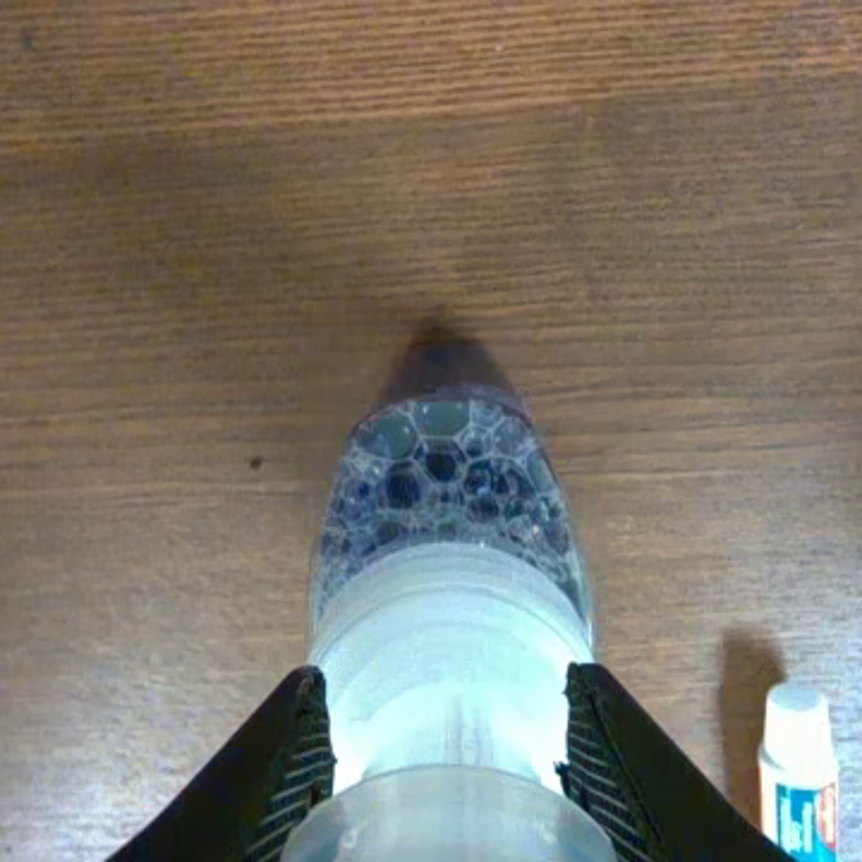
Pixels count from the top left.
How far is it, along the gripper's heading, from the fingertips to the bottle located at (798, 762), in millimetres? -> 86mm ahead.
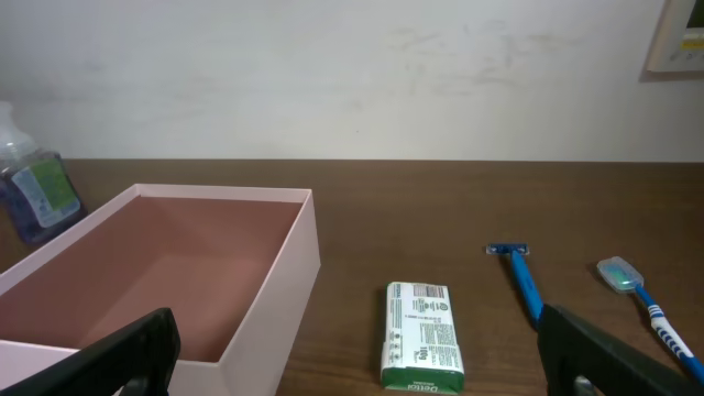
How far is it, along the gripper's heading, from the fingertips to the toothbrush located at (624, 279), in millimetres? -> 193mm ahead.
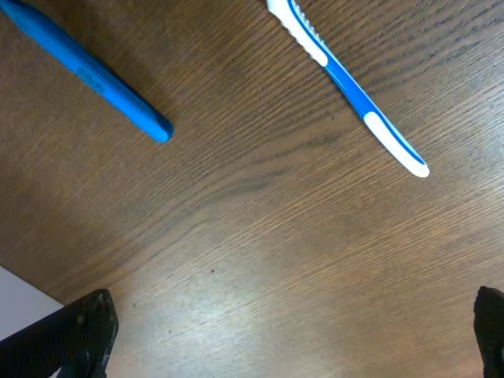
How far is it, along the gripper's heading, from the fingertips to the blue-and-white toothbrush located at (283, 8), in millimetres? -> 98mm ahead.
